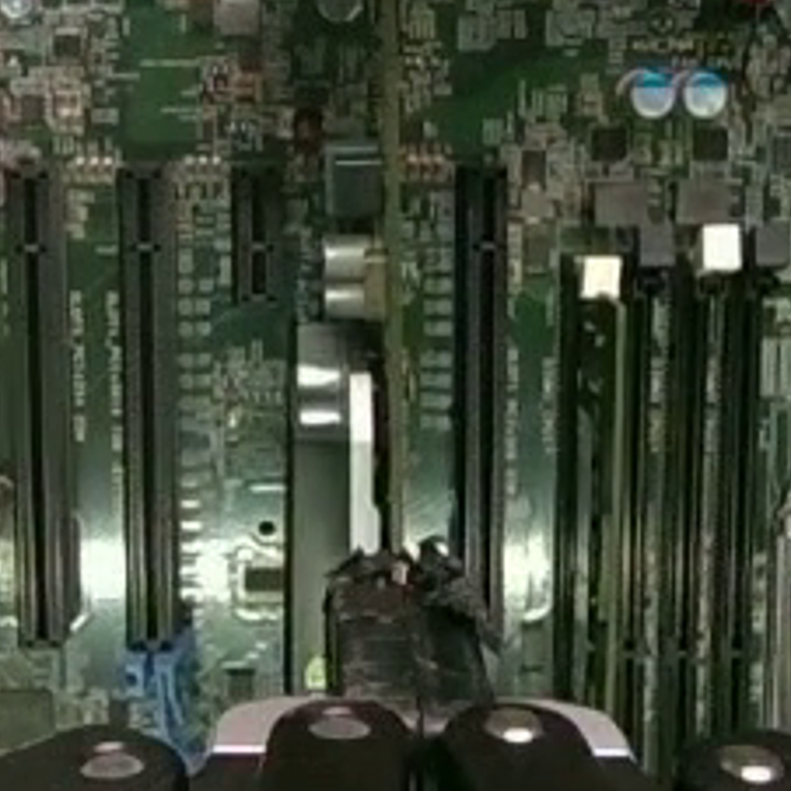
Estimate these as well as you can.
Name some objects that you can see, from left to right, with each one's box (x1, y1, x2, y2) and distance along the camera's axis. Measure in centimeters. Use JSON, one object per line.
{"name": "black RAM slot", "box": [10, 175, 84, 644], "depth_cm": 25.6}
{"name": "black RAM slot", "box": [119, 168, 182, 648], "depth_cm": 25.4}
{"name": "black RAM slot", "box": [231, 164, 284, 304], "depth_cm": 25.2}
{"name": "black RAM slot", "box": [452, 168, 508, 637], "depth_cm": 24.8}

